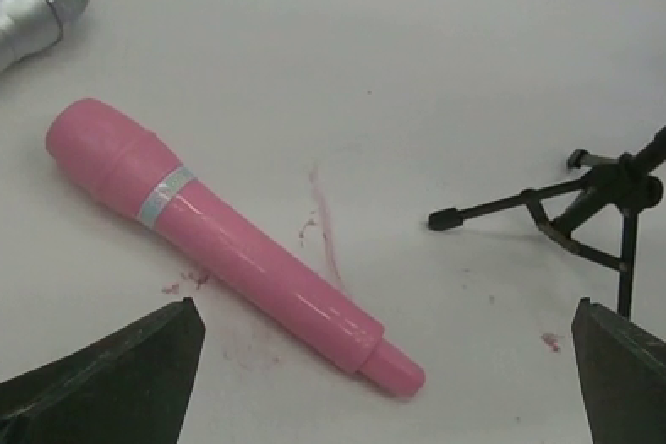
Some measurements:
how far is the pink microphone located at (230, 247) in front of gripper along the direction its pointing The pink microphone located at (230, 247): 13.7 cm.
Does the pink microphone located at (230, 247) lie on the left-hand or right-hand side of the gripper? It's left for the pink microphone located at (230, 247).
